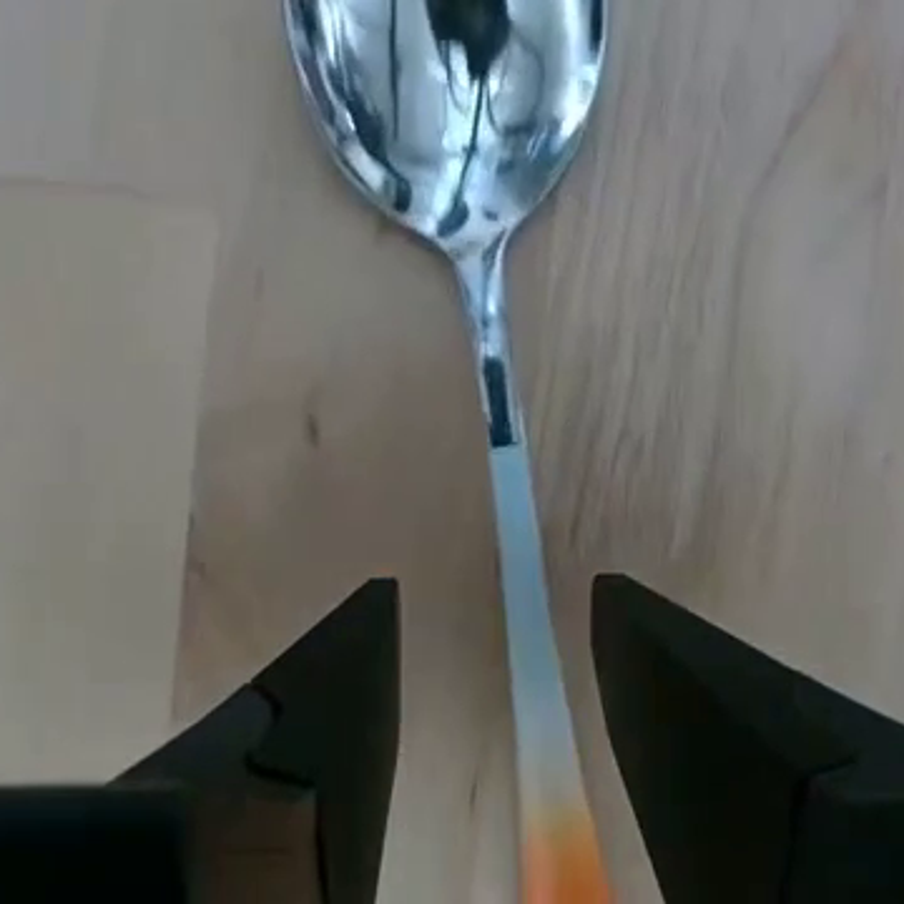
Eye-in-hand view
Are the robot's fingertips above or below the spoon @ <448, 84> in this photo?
below

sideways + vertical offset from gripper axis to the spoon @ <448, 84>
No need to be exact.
left 0.01 meters, up 0.07 meters

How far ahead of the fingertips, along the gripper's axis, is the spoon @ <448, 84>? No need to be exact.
0.02 meters

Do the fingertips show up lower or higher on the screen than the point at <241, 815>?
higher

